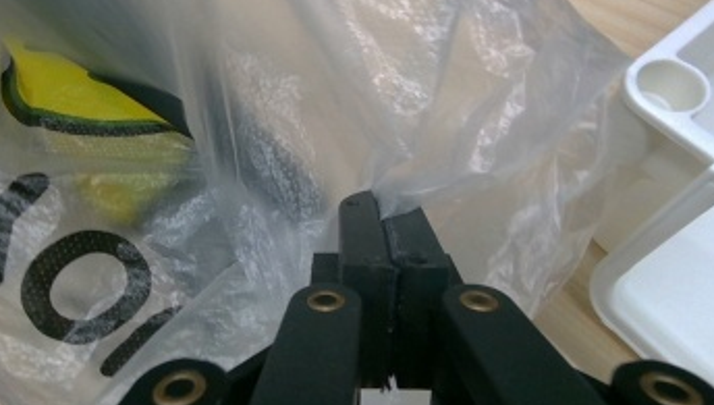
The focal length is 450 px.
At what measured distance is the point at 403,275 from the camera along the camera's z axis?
79 mm

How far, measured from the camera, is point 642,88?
4.50 inches

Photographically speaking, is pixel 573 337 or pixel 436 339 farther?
pixel 573 337

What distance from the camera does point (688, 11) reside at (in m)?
0.221

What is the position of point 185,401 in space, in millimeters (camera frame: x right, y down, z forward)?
(-21, 24, 54)

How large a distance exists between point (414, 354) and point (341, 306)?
1.9cm

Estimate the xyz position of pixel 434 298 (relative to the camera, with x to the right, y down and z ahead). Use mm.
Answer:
(13, 17, 79)

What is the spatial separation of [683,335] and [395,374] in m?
0.137

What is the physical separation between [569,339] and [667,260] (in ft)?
0.163

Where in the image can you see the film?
(416, 196)

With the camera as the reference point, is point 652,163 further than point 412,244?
Yes

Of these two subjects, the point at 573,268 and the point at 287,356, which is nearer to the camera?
the point at 287,356

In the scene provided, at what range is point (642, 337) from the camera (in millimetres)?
141

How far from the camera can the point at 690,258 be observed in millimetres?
175

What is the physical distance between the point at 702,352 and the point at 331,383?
0.166 m

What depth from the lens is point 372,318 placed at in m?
0.080

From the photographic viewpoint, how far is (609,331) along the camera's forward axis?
167 millimetres

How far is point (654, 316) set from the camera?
0.167 meters
